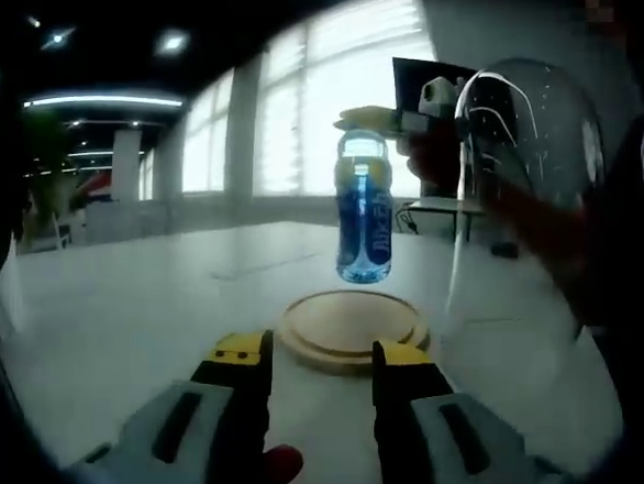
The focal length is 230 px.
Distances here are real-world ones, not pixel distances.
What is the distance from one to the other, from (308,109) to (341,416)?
2.096m

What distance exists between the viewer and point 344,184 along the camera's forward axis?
0.853 feet

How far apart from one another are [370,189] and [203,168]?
11.783ft

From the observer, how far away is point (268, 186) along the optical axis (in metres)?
2.213

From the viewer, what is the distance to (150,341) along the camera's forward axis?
18.9 centimetres

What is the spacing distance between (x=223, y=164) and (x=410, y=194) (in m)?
2.415

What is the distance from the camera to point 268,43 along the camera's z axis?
2.021 meters

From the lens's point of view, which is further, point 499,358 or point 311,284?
point 311,284

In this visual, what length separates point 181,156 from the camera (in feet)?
12.412

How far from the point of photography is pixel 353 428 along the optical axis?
0.390 ft

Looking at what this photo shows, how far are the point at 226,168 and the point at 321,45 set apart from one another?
1.864m

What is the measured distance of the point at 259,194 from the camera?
7.603ft

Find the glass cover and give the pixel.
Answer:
(520, 232)

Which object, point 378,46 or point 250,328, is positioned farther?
point 378,46

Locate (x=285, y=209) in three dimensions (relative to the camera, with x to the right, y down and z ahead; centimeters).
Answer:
(-33.9, -29.7, 210.4)

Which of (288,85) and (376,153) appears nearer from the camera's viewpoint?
(376,153)

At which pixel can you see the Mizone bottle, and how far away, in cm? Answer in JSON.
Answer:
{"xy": [364, 208], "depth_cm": 25.7}

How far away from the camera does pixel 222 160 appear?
2.759 metres

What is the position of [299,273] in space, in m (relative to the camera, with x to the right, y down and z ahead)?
(-0.045, 0.062, 0.459)
